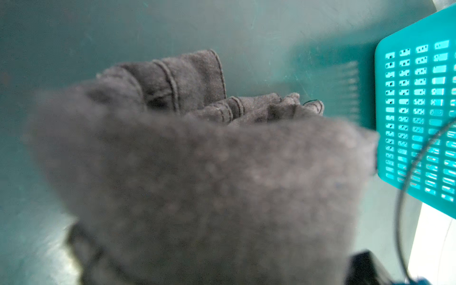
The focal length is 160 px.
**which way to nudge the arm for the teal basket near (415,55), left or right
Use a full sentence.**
Relative to the end effector, the teal basket falls on the right.

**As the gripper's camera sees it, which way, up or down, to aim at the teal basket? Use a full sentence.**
From the wrist cam's viewpoint, getting the tool on the teal basket means going up.

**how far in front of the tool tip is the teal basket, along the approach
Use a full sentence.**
Ignoring sideways offset, the teal basket is ahead of the fingertips along the gripper's axis by 12.8 cm.

